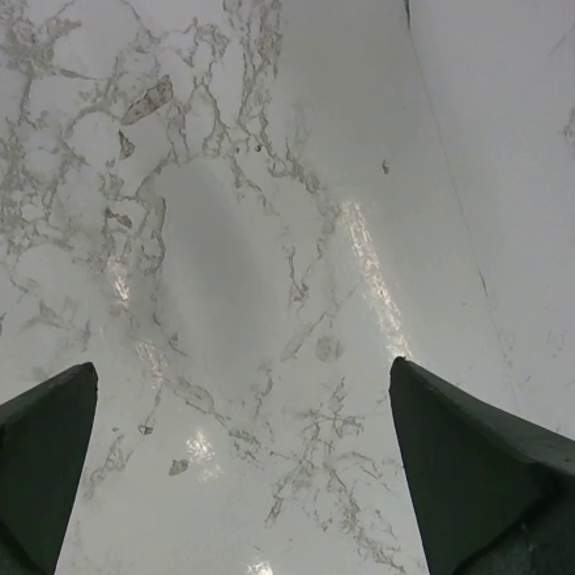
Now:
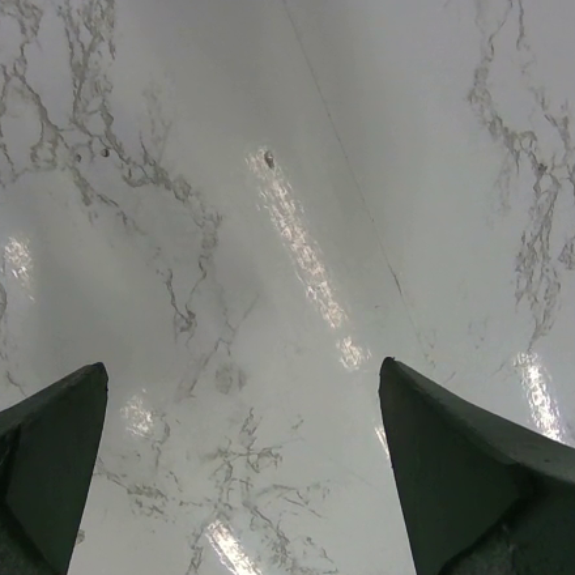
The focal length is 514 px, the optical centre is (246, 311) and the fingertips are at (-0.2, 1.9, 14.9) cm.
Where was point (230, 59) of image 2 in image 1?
[364, 85]
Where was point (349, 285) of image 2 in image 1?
[441, 281]
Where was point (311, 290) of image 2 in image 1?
[407, 282]
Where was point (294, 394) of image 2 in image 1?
[382, 371]
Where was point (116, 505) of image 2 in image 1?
[218, 443]
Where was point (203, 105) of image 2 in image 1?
[338, 119]
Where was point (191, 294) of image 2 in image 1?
[307, 270]
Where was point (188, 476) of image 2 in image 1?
[281, 429]
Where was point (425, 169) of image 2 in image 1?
[519, 189]
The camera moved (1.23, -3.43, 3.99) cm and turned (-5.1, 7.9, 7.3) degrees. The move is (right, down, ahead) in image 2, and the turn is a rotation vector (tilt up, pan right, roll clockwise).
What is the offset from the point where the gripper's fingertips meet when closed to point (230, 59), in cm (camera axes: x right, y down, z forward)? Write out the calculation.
Match in image 1: (364, 85)
Lens distortion: small
Without the rotation = (364, 85) rotated by (5.1, -7.9, -7.3) degrees = (262, 24)
Shift in y = 24 - 59 = -35 px
Pixels from centre = 24 - 311 = -287 px
Depth = (focal length * move down - pixels from centre * move ahead) / shift = (514 * (-3.43) - (-287) * 3.99) / (-35) = (-1763.02 - (-1145.13)) / (-35) = -617.89 / (-35) = 17.7 cm
Right of the camera = (x - centre x) * depth / focal length = (230 - 246) * 17.7 / 514 = -0.6 cm
Down from the camera = (y - centre y) * depth / focal length = (59 - 311) * 17.7 / 514 = -8.7 cm
Offset = (right, down, depth) - fingertips = (-0.6, -8.7, 17.7) - (-0.2, 1.9, 14.9) = (-0.4, -10.6, 2.8) cm
Between the fingers? no
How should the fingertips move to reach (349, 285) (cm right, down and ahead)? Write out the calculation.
Match in image 1: (441, 281)
Lens distortion: small
Without the rotation = (441, 281) rotated by (5.1, -7.9, -7.3) degrees = (357, 217)
Shift in y = 217 - 285 = -68 px
Pixels from centre = 217 - 311 = -94 px
Depth = (focal length * move down - pixels from centre * move ahead) / shift = (514 * (-3.43) - (-94) * 3.99) / (-68) = (-1763.02 - (-375.06)) / (-68) = -1387.96 / (-68) = 20.4 cm
Right of the camera = (x - centre x) * depth / focal length = (349 - 246) * 20.4 / 514 = 4.1 cm
Down from the camera = (y - centre y) * depth / focal length = (285 - 311) * 20.4 / 514 = -1.0 cm
Offset = (right, down, depth) - fingertips = (4.1, -1.0, 20.4) - (-0.2, 1.9, 14.9) = (4.3, -2.9, 5.5) cm
Between the fingers? no
